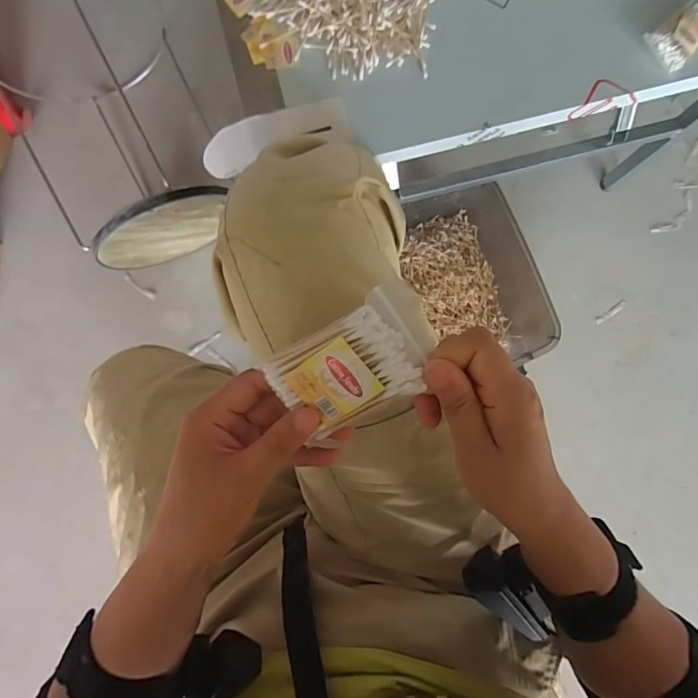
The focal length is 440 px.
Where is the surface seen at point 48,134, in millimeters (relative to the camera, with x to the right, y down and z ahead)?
(-668, -481, 975)

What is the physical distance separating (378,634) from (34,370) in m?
1.00

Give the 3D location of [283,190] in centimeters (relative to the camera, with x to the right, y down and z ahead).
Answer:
(-4.6, -11.3, 30.7)

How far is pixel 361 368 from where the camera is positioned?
0.805 ft

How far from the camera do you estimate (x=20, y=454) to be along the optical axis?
998 millimetres

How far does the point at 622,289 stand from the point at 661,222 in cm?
18.6

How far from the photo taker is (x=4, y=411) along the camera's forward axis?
0.99 metres

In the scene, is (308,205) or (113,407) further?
(113,407)

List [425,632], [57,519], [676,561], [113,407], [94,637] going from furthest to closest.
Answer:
[57,519], [676,561], [113,407], [425,632], [94,637]

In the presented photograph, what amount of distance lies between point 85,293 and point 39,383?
22.7 cm

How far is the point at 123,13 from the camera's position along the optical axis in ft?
3.02

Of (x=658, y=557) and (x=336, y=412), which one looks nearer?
(x=336, y=412)

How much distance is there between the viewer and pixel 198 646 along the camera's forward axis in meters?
0.29

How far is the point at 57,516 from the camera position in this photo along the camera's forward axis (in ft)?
3.40

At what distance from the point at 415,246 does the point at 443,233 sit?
0.07m

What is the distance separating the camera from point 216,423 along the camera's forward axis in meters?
0.26

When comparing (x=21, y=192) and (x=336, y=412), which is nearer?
(x=336, y=412)

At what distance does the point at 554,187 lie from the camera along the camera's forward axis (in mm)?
942

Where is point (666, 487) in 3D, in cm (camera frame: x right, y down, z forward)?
(68.5, 29.5, 94.7)

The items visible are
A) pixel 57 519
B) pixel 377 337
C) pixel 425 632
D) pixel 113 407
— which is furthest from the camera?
pixel 57 519

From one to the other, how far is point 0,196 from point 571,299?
129.3 cm

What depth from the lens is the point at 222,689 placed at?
0.29 meters

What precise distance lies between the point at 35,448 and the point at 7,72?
34.45 inches
